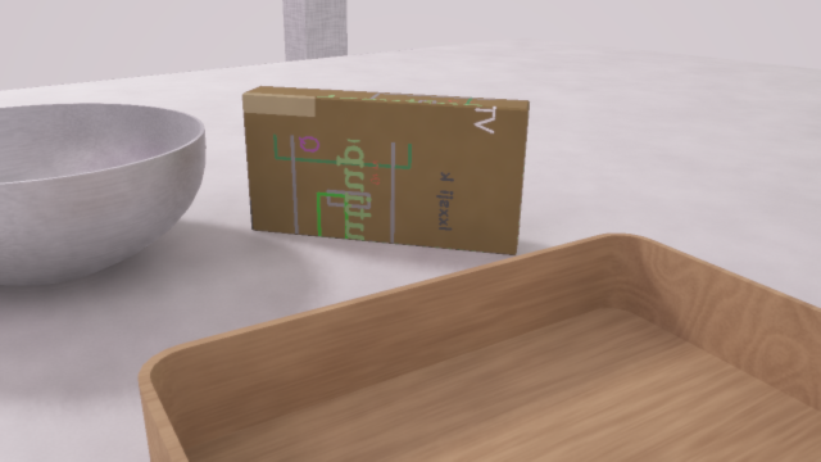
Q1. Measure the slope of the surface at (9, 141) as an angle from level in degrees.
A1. 78

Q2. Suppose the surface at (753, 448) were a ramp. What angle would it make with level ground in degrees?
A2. 0

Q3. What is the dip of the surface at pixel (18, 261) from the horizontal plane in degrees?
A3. 56

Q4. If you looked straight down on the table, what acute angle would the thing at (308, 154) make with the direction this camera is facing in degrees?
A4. 79

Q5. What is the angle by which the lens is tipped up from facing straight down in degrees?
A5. 68

